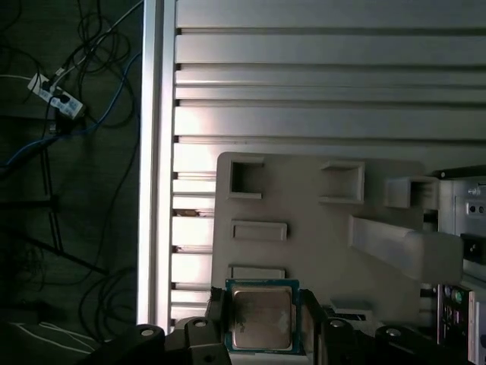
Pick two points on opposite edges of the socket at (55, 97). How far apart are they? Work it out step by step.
True size ≈ 7.6 cm
Edge pixels: (51, 104), (62, 88)
Apparent size = sqrt((62 - 51)^2 + (104 - 88)^2) = 19 px
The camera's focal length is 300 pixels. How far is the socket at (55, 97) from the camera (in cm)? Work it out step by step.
Distance = focal length * true size / apparent size = 300 * 7.6 / 19 = 120.0 cm
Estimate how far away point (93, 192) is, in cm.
117.4
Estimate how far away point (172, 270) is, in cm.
32.5
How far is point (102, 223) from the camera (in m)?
1.172
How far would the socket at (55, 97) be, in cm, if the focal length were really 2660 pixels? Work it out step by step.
Distance = focal length * true size / apparent size = 2660 * 7.6 / 19 = 1064.0 cm
